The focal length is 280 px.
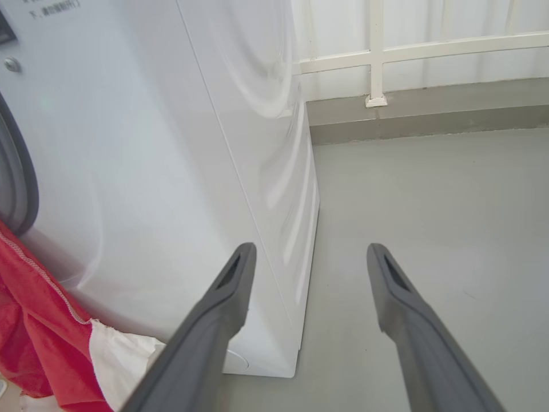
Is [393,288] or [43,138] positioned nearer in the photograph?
[393,288]

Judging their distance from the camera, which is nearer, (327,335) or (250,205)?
(250,205)

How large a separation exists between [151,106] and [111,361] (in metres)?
0.296

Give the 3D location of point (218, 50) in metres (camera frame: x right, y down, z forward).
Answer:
(-0.041, -0.115, 0.209)

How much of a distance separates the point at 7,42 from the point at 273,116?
23.3 centimetres

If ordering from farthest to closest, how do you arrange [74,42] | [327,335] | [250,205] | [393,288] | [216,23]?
[327,335] > [250,205] > [216,23] > [74,42] > [393,288]

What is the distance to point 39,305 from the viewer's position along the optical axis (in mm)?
300

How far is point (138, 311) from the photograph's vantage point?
327 millimetres

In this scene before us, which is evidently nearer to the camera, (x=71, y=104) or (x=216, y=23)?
(x=71, y=104)

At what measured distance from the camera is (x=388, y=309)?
0.253ft

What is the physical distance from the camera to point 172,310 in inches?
12.17

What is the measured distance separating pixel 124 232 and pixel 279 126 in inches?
8.69

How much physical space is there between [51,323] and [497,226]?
0.734 m

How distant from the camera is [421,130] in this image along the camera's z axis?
2.791 ft

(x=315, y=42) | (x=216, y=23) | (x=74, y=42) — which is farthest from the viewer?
(x=315, y=42)

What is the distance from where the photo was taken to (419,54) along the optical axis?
0.826 m

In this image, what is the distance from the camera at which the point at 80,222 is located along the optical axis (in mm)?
265

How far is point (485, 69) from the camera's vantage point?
903 millimetres

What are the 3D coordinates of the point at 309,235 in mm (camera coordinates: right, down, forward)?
(68, 57, 543)

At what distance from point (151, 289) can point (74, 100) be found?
189 millimetres

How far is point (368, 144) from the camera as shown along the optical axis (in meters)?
0.887

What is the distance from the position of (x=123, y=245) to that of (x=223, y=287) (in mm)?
199

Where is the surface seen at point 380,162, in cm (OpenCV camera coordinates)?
(30.9, -12.6, 79.3)
